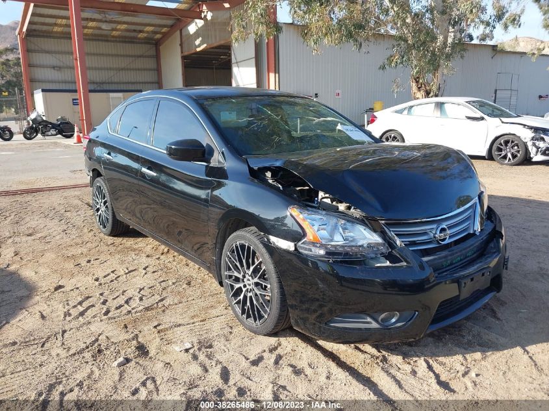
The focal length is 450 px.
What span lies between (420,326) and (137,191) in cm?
280

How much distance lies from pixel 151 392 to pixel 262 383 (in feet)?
1.99

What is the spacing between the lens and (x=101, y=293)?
3693mm

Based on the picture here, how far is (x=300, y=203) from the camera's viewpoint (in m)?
2.66

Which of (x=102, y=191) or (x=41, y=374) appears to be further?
(x=102, y=191)

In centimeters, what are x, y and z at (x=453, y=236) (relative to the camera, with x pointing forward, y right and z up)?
(276, 110, -19)

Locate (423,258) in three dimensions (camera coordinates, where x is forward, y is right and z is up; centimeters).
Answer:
(256, 85, -30)

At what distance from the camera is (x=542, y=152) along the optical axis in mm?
9227

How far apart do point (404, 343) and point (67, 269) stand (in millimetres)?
3121

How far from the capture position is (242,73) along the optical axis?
21156 mm

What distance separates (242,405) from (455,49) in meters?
15.9

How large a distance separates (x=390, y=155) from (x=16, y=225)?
4851 millimetres

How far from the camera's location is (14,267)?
4.31m

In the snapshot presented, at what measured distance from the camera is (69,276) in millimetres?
4078

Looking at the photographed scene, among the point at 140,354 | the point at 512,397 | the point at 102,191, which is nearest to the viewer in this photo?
the point at 512,397

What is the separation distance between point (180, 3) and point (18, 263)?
2166cm

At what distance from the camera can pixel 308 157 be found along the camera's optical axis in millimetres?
3176

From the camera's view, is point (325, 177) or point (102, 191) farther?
point (102, 191)

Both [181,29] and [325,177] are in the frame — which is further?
[181,29]

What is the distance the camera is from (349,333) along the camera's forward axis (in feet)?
8.23

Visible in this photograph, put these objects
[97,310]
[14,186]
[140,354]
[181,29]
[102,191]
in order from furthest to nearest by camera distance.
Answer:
[181,29] > [14,186] > [102,191] > [97,310] > [140,354]

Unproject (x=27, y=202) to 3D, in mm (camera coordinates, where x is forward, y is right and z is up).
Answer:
(6949, -3820, 50)

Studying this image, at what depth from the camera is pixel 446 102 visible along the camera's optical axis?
419 inches
